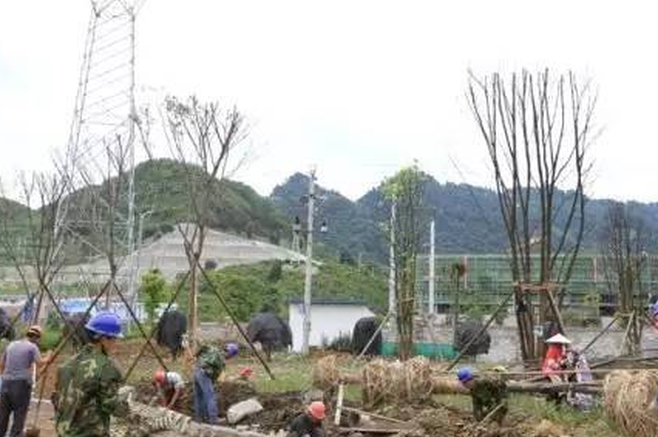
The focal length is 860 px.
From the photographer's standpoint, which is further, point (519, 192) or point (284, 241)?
point (284, 241)

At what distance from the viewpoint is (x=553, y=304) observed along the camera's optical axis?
38.8 feet

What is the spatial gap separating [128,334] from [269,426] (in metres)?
15.5

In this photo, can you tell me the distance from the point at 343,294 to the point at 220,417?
1303 inches

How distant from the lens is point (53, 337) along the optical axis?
22621mm

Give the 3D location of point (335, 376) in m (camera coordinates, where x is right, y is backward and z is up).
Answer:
(0.10, -12.19, -2.21)

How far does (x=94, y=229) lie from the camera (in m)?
24.1

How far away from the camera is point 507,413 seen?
981cm

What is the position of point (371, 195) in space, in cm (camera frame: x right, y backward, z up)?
(392, -7913, 213)

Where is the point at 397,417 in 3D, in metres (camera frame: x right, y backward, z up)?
(0.81, -10.23, -2.35)

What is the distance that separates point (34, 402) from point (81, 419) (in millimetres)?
8760

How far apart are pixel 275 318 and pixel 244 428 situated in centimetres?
1525

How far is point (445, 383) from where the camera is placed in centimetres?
1140

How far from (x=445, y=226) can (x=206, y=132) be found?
2367 inches

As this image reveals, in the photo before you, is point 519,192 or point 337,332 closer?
point 519,192

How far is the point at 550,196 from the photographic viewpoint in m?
12.1

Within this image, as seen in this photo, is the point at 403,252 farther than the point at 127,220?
No

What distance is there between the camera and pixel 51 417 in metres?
13.0

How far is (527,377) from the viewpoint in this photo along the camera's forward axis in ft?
35.3

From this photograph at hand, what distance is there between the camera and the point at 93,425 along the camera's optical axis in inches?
220

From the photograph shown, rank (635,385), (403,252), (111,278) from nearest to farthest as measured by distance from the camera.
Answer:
(635,385)
(111,278)
(403,252)

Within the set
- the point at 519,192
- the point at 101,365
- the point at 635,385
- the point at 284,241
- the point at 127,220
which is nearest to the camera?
the point at 101,365

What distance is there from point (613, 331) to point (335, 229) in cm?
4949
